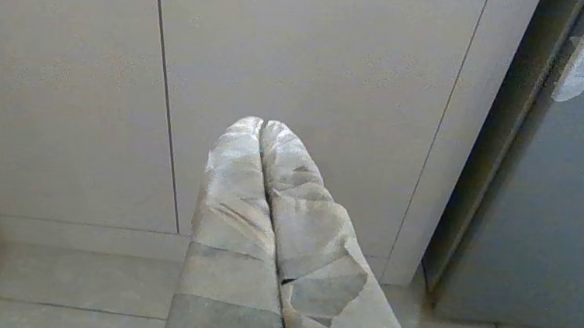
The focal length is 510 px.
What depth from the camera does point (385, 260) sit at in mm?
1093

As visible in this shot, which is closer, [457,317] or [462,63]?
[462,63]

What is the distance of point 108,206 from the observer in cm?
101.5

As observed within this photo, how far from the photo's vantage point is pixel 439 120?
849 mm

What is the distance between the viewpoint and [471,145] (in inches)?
34.86

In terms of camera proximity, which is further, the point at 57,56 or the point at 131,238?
the point at 131,238

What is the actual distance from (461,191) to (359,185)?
0.627 ft

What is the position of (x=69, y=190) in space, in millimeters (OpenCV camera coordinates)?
(-459, 55, 988)

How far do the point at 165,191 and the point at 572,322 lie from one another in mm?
872

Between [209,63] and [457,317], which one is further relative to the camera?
[457,317]

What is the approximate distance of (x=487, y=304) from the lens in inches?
42.64

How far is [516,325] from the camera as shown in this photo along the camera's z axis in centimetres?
113.0

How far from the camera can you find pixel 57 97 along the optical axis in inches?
32.73

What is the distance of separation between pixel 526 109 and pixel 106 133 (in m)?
0.68

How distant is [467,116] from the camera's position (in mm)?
845

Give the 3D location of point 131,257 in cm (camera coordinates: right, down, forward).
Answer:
(-36.9, 21.5, 112.0)

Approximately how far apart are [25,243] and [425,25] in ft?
3.20

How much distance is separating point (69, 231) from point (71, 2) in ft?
1.84

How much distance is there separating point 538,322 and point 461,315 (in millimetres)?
155

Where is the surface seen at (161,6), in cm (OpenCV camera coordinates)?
(-19.0, -23.1, 71.9)

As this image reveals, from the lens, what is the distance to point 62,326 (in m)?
0.99
